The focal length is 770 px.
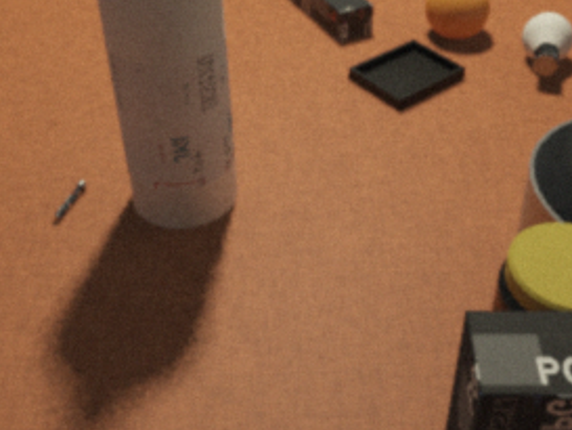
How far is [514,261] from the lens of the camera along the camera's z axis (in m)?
0.409

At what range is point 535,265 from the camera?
0.406 metres

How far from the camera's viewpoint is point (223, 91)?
0.575m

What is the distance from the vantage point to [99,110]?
760mm

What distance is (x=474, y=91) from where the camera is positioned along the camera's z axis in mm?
770

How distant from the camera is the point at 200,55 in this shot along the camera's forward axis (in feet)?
1.756

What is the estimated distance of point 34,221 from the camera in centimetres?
64.6

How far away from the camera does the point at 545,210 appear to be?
19.75 inches
